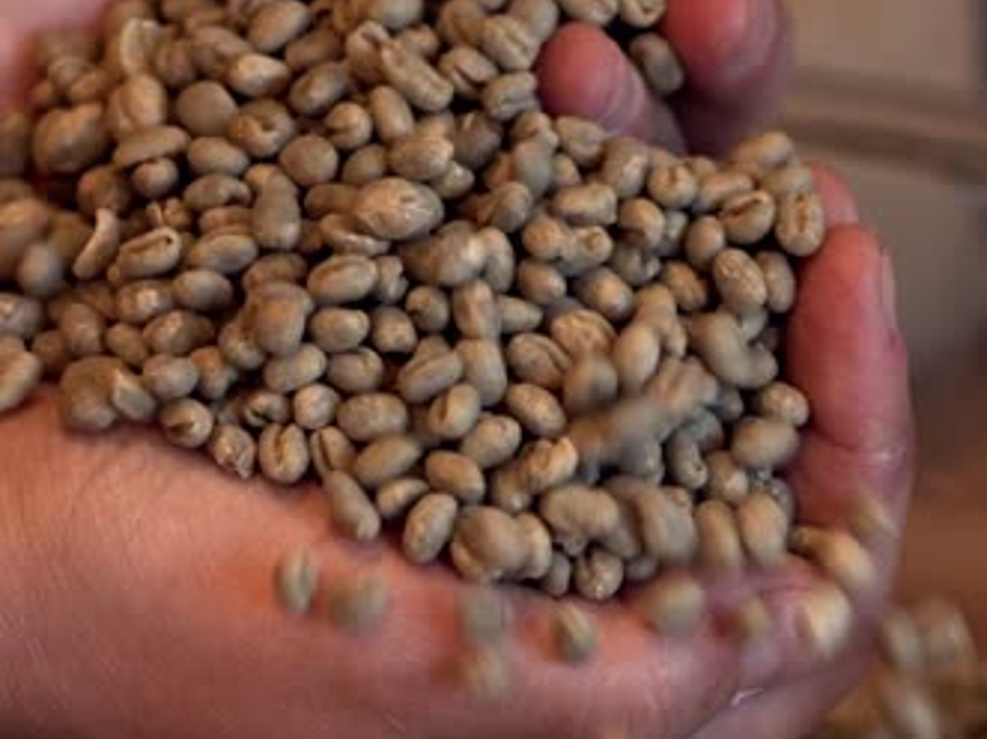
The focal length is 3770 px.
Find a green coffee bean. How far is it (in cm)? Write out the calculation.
Location: (398, 210)
Edges: (356, 204), (442, 213)
Size in pixels = √((442 - 356)² + (213 - 204)²) = 86 px
Actual size ≈ 1.1 cm
Distance = focal length · actual size / size in pixels = 3770 · 1.1 / 86 = 48.2 cm
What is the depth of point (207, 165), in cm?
49.1
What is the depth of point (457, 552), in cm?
46.4
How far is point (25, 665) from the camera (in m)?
0.485
